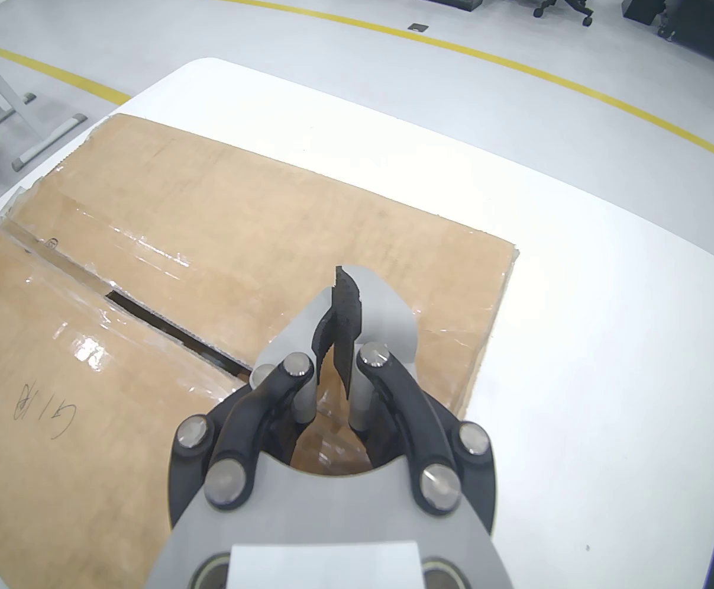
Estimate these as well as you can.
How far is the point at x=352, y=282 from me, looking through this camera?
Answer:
0.108 metres
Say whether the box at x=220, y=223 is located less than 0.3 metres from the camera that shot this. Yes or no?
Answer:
yes
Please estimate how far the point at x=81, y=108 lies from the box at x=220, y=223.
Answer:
2.294 metres
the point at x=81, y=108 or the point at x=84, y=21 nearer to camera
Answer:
the point at x=81, y=108
